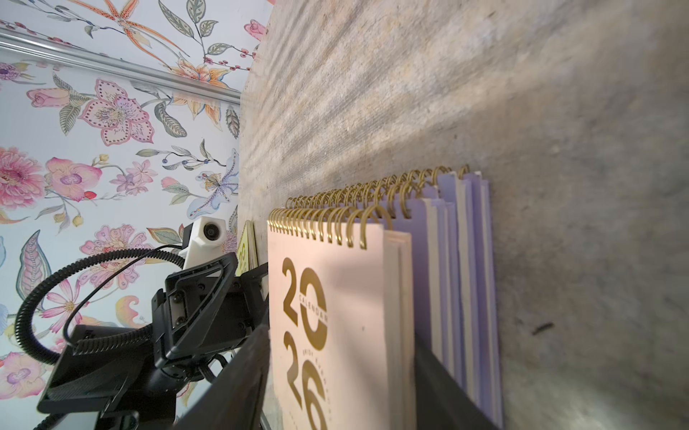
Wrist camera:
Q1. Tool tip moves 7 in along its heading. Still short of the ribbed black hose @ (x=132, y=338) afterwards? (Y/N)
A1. N

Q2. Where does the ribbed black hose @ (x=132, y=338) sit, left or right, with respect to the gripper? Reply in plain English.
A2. To center on the ribbed black hose @ (x=132, y=338), the arm must translate left.

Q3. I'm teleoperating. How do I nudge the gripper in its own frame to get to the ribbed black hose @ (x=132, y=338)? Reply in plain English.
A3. The fingertips will meet the ribbed black hose @ (x=132, y=338) after a gripper-frame move of 7.8 in left, 4.8 in down and 3.5 in forward.

